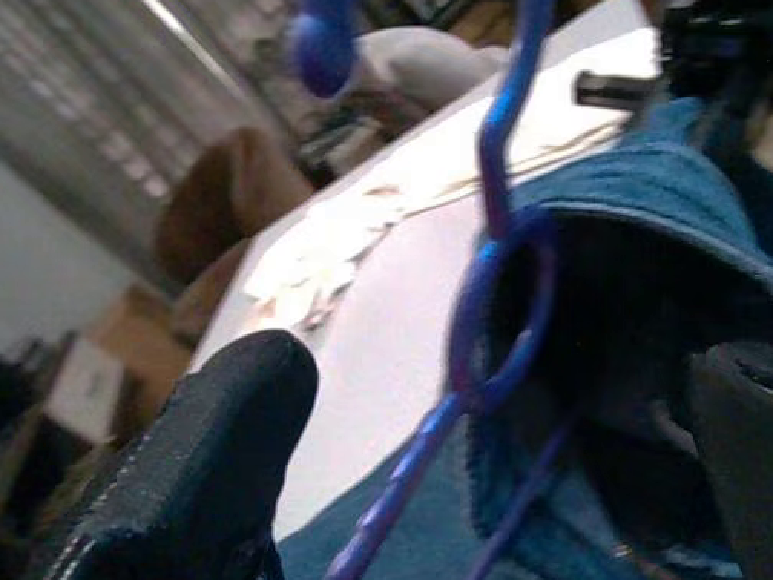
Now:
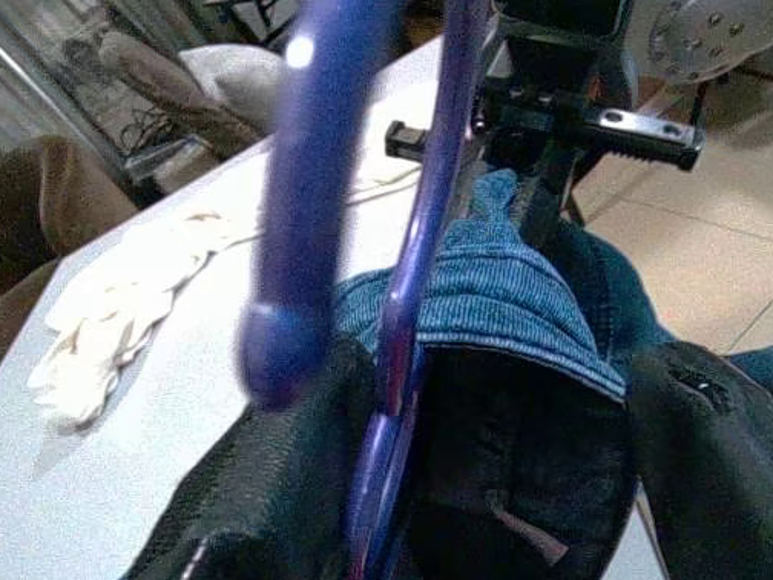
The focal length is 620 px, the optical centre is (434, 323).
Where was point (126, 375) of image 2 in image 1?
[317, 335]
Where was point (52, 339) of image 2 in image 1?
[252, 305]
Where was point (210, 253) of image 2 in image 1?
[388, 225]
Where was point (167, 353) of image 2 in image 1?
[352, 317]
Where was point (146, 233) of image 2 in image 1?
[329, 208]
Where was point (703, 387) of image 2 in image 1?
on the gripper
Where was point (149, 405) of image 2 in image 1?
[336, 363]
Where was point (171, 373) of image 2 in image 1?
[355, 334]
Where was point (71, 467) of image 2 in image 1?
hidden
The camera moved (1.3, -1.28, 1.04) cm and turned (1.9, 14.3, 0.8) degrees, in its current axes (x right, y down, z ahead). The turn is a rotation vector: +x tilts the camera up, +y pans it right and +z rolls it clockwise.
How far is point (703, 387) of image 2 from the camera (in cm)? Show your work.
Match in image 1: it moves with the camera, so can't triangulate
Depth ≈ 7.8 cm
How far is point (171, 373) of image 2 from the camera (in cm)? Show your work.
Match in image 1: (355, 334)
Lens distortion: small
With the camera's turn undone = (355, 334) rotated by (-1.9, -14.3, -0.8) degrees = (189, 358)
Disparity in x = 189 − 171 = 18 px
Pixels from centre = 189 − 434 = -245 px
Depth = (focal length × move right − pixels from centre × move ahead) ÷ disparity = (620 × 1.3 − (-245) × 1.04) ÷ 18 = (806 − (-254.8)) ÷ 18 = 1060.8 ÷ 18 = 58.9 cm
